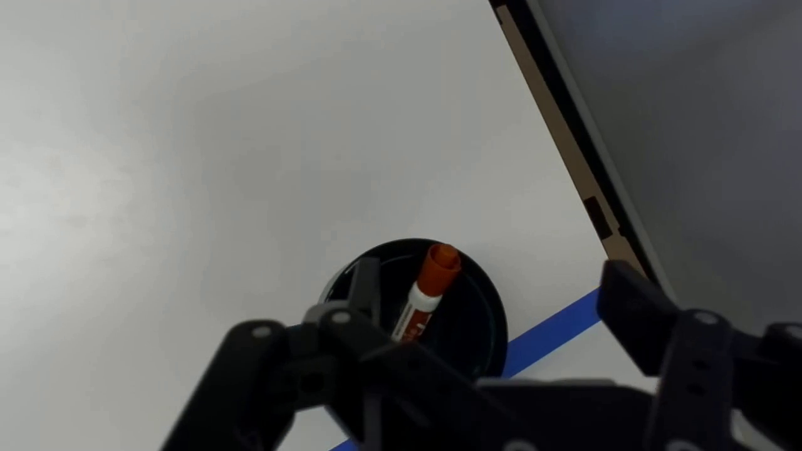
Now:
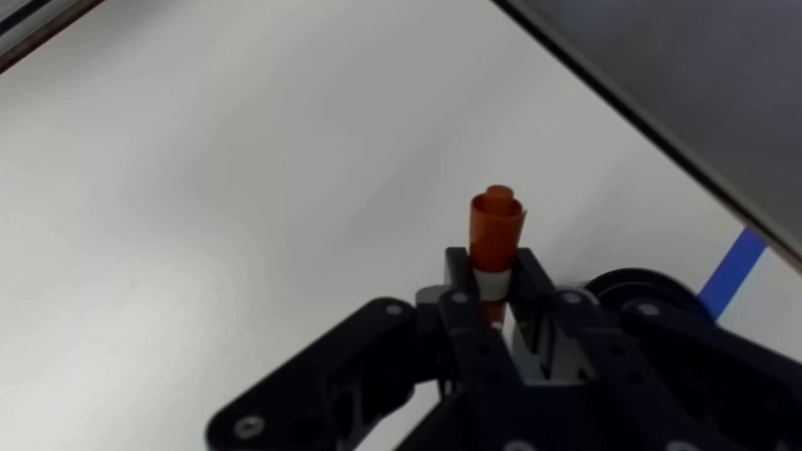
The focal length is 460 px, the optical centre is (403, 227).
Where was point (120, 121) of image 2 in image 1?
out of view
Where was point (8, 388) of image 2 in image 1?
out of view
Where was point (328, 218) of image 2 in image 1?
[189, 94]
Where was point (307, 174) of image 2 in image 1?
[187, 40]
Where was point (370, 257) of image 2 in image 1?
[218, 152]
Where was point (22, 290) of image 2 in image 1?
out of view
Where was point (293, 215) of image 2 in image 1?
[152, 75]
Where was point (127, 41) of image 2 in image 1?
out of view
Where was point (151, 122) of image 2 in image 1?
out of view
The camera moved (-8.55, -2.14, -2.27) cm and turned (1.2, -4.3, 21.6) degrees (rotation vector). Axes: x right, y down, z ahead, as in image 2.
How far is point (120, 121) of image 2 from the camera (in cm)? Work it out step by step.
Same point in image 1: out of view, so can't triangulate
Depth by eye ≈ 33.8 cm
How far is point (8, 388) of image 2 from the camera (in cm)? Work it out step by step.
Same point in image 1: out of view, so can't triangulate
Depth by eye ≈ 29.9 cm
